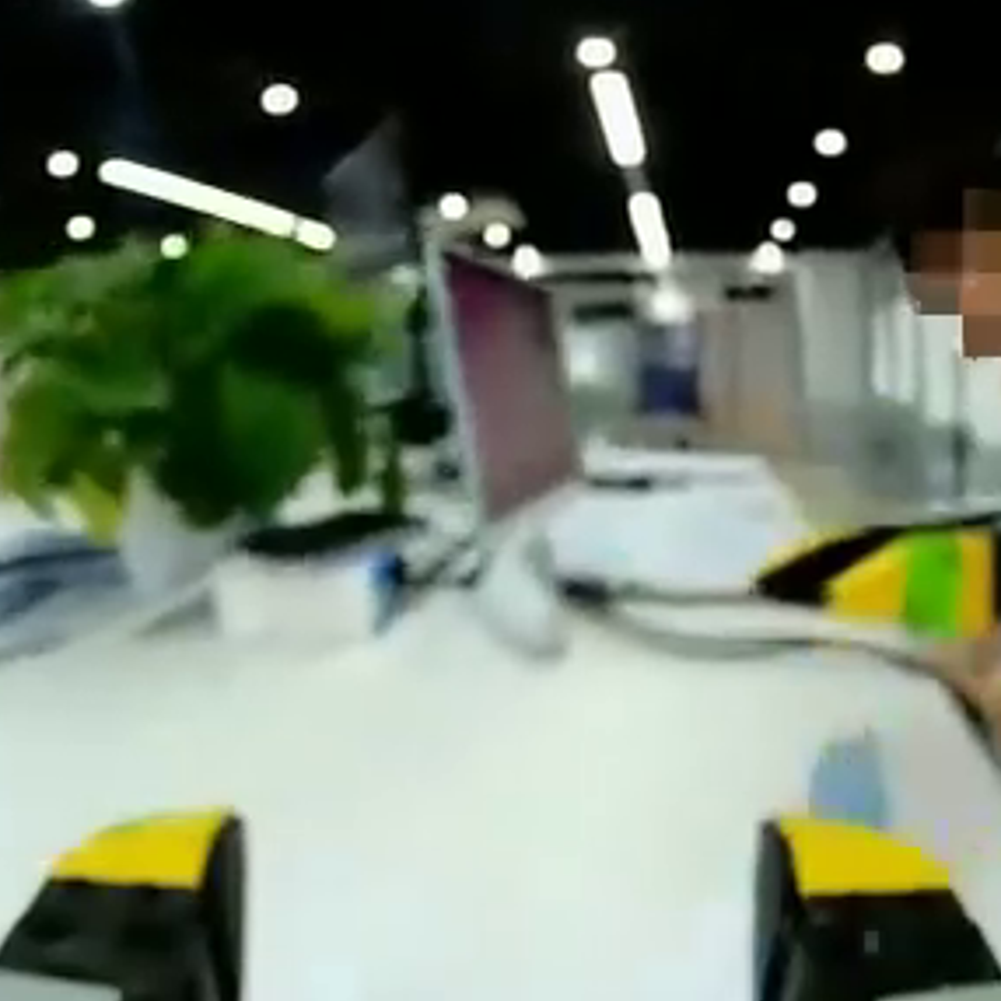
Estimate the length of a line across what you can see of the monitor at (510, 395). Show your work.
Actual span ≈ 21.0 cm
Edges: (486, 265), (530, 502)
Apparent span = sqrt((530 - 486)^2 + (502 - 265)^2) = 241 px
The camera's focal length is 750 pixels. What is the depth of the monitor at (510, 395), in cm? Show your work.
Distance from the camera = focal length * actual span / apparent span = 750 * 21.0 / 241 = 65.4 cm
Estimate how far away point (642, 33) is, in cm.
344.2
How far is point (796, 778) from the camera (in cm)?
26.0
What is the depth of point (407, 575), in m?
0.55
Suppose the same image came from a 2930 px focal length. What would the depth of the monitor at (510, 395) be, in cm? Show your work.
Distance from the camera = focal length * actual span / apparent span = 2930 * 21.0 / 241 = 255.3 cm
